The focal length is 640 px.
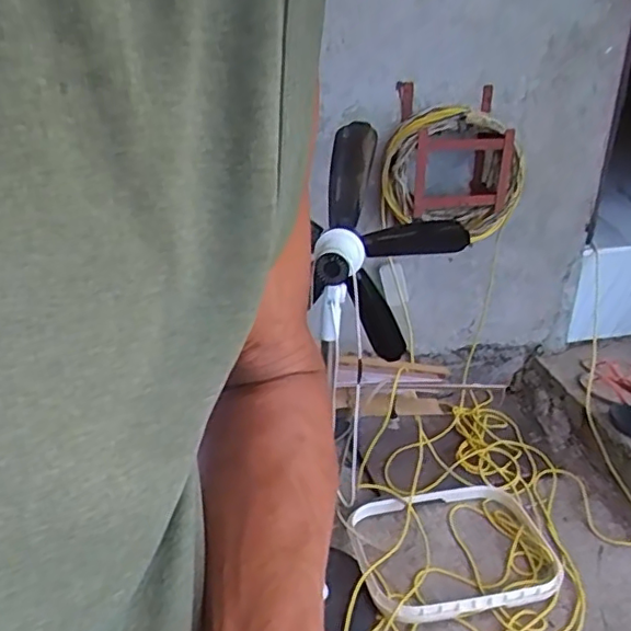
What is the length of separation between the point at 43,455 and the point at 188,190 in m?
0.090

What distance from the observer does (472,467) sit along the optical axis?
5.535 ft

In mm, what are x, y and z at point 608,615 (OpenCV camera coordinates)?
(634, 648, 1386)

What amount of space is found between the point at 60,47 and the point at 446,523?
153.9 centimetres

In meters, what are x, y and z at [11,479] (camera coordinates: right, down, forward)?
(-0.085, 0.046, 0.178)

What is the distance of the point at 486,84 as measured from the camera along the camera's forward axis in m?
1.499

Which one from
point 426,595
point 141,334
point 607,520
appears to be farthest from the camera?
point 607,520

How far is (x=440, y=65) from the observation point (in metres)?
1.537

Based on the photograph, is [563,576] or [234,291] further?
[563,576]

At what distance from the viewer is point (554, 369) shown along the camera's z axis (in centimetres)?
182.0

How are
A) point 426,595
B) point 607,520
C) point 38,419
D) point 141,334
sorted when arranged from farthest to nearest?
point 607,520 > point 426,595 > point 141,334 > point 38,419

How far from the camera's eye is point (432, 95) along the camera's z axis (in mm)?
1493

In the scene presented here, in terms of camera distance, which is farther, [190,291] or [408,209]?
[408,209]

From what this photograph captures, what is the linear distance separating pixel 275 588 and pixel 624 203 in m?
2.553

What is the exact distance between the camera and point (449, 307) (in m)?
1.741

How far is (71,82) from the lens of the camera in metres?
0.169

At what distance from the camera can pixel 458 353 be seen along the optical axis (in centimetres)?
184.2

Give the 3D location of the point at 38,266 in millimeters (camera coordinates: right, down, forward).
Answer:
(-74, -13, 172)

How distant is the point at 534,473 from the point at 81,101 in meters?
1.700

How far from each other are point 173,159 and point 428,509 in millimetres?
1529

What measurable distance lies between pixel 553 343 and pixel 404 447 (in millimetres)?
594

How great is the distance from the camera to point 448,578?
1.414m

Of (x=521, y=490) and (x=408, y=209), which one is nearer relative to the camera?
(x=408, y=209)
